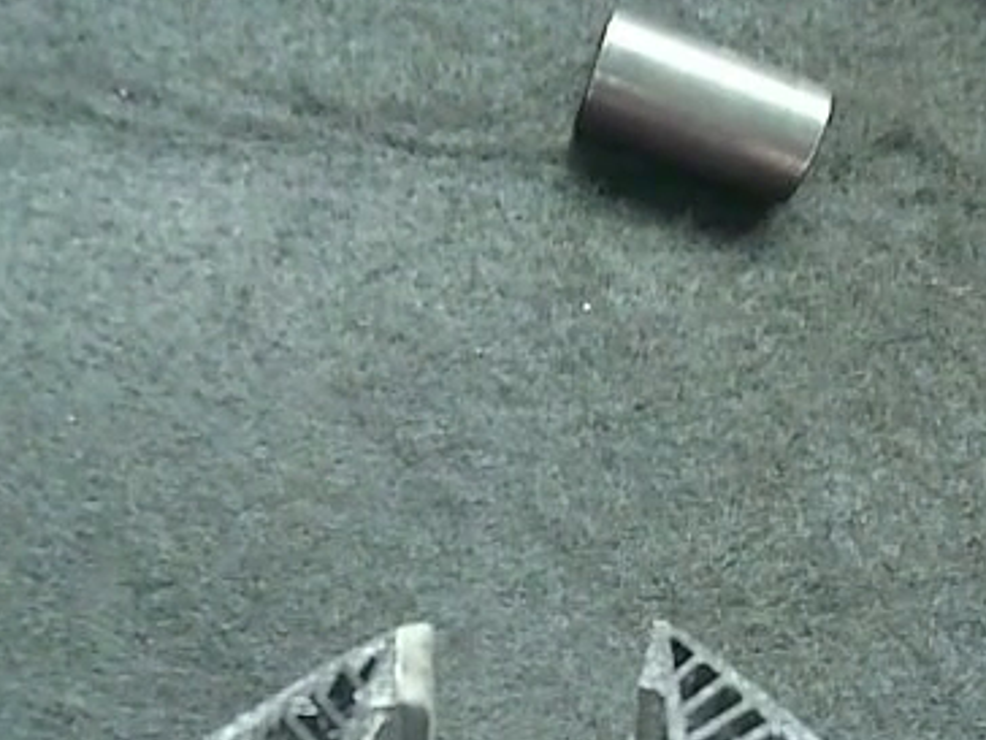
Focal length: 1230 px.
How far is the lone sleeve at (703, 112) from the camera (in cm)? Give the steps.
Real size ≈ 3.3 cm
Endpoints: (591, 71), (815, 153)
Size in the image = √((815 - 591)² + (153 - 71)²) = 239 px
Distance = focal length · real size / size in the image = 1230 · 3.3 / 239 = 17.0 cm
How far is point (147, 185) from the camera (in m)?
0.165
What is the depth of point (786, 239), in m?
0.180
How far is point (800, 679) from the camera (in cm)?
16.2
